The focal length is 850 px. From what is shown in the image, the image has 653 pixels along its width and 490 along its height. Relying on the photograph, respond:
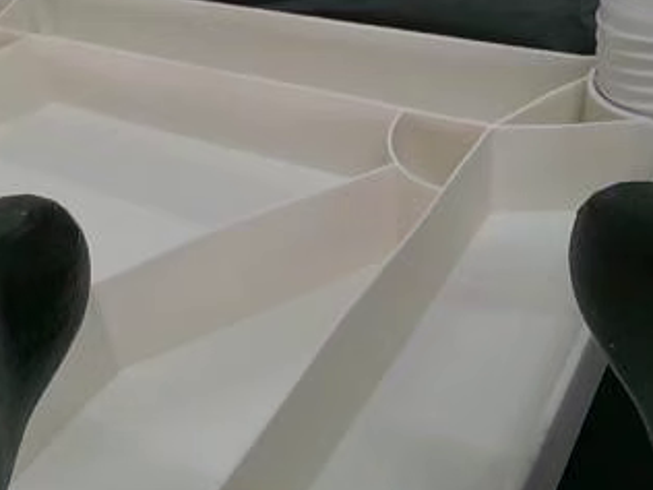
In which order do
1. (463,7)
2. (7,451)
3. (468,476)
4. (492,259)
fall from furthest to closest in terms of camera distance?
(463,7)
(492,259)
(468,476)
(7,451)

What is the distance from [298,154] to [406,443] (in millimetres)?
139

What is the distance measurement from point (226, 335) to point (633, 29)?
159 mm

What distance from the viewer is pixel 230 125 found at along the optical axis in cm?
32.7

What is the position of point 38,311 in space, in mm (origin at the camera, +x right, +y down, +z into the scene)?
(-31, 7, 90)

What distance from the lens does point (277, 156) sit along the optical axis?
32.1cm

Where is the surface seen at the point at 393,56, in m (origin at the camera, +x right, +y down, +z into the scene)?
(0.026, -0.075, 0.332)

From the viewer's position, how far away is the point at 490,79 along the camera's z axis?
31.6 cm

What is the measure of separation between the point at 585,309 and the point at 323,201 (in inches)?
5.88

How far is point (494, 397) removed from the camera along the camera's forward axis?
21.0 cm

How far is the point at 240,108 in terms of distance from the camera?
32.0cm

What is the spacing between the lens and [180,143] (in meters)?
0.342

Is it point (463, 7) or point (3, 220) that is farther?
point (463, 7)

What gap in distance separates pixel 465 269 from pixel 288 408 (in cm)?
8.1

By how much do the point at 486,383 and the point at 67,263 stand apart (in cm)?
14.0

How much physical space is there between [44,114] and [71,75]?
2.2 cm

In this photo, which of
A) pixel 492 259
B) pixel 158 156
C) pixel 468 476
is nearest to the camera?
pixel 468 476

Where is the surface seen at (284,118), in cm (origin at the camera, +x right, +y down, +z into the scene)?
(-1.6, -4.7, 30.9)

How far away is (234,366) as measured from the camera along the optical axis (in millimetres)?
230

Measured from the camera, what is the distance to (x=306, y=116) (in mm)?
302

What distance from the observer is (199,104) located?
0.332 metres

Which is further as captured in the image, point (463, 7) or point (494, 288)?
point (463, 7)

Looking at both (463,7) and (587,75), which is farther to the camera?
(463,7)
